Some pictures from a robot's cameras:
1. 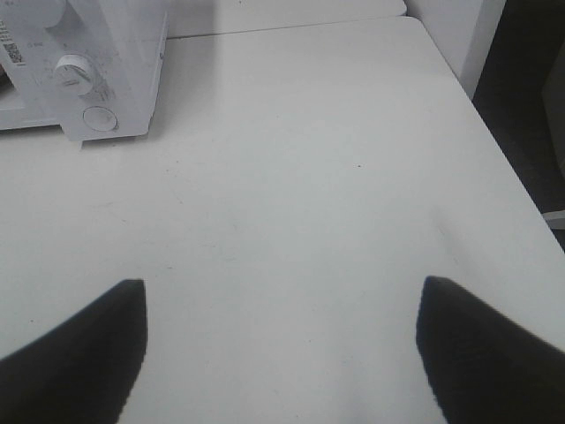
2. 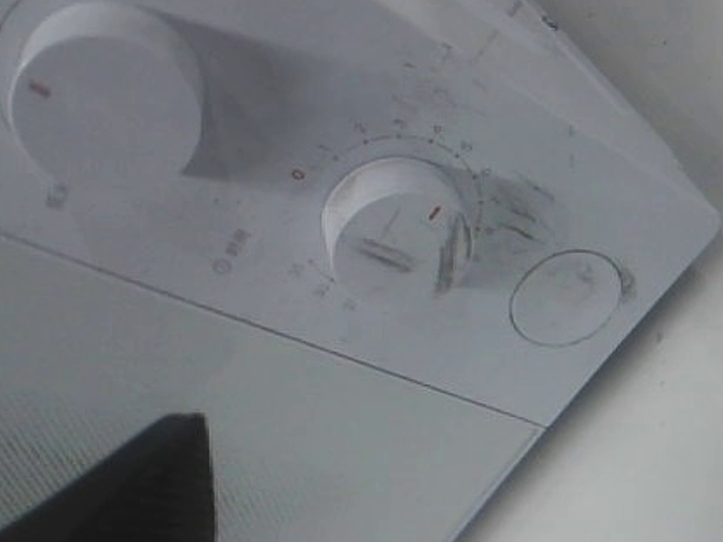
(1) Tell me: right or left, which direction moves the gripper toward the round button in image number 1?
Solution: left
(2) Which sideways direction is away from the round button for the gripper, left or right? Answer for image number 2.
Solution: left
